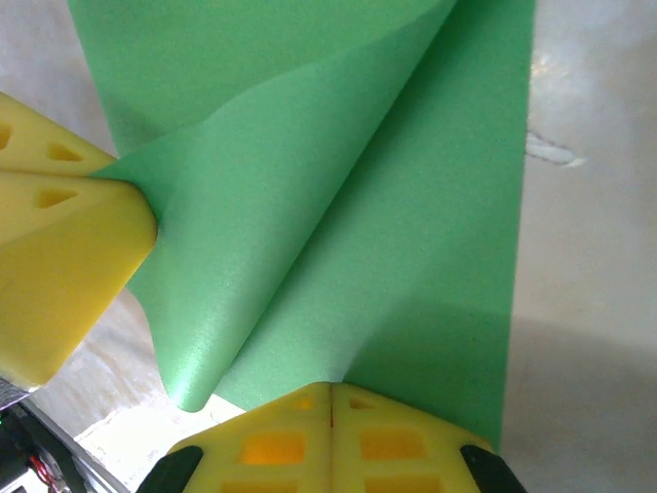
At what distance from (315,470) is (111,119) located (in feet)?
0.319

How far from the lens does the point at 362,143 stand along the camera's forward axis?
62mm

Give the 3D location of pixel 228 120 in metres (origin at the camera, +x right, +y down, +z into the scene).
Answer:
(-0.016, -0.021, 0.065)

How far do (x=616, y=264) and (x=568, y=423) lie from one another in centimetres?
2.8

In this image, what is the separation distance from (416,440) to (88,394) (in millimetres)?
217

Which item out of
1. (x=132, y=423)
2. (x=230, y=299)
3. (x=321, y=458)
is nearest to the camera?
(x=321, y=458)

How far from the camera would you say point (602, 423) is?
0.059m

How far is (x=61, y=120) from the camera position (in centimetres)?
12.1

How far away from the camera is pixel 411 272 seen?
0.068 meters

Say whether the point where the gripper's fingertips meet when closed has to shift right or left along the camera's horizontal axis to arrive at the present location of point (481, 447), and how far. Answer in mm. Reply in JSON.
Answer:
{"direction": "right", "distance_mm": 24}

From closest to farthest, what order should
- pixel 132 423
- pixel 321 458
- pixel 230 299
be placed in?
pixel 321 458 → pixel 230 299 → pixel 132 423

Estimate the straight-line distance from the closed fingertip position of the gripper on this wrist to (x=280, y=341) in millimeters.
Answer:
19

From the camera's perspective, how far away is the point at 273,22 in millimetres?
65

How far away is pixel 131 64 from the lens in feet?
0.297

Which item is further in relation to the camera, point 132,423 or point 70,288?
point 132,423

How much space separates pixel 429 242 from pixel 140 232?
5.6 cm

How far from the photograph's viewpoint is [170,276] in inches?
3.51

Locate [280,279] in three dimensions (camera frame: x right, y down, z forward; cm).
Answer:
(-1.0, 0.6, 8.4)

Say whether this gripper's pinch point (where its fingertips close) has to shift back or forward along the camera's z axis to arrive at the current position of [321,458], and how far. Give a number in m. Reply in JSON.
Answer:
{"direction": "back", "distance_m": 0.033}

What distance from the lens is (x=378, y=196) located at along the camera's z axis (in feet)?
0.215

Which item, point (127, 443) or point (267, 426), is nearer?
point (267, 426)

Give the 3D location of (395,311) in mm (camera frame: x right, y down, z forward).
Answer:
(12, 11, 73)

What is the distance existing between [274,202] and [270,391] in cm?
6.1

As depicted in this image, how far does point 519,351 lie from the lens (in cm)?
6.2

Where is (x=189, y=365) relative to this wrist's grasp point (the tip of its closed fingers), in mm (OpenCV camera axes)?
(-35, -7, 7)

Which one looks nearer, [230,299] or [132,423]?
[230,299]

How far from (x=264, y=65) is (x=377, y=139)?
0.025m
